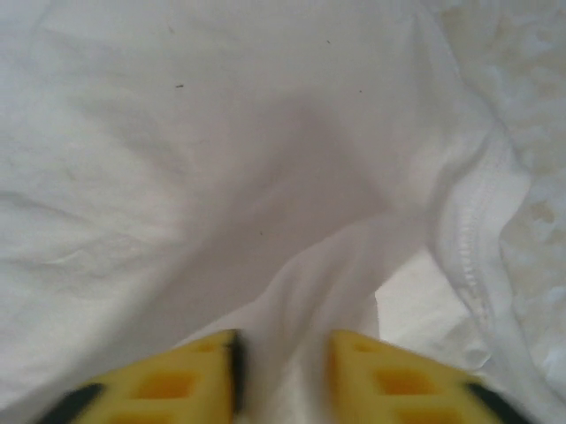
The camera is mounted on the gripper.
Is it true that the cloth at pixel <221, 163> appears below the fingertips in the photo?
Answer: no
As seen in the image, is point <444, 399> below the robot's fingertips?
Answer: yes
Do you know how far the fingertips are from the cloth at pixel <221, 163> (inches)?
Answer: ~4.3 inches
